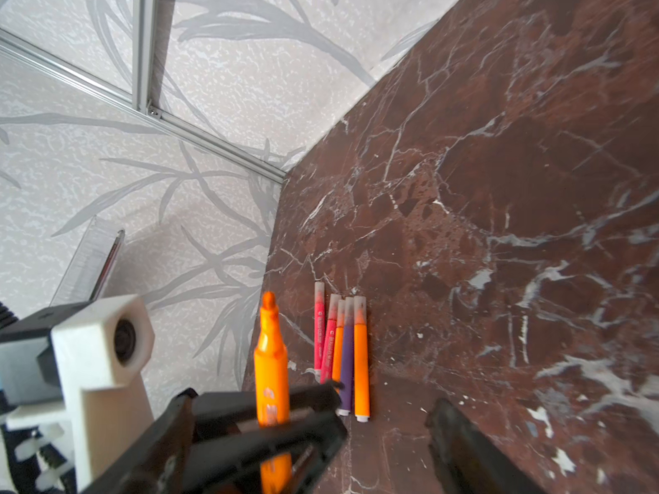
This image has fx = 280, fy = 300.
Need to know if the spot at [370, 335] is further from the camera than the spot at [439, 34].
Nope.

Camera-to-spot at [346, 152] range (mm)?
539 mm.

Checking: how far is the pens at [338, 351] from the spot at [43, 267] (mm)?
608 mm.

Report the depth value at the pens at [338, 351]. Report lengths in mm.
369 mm.

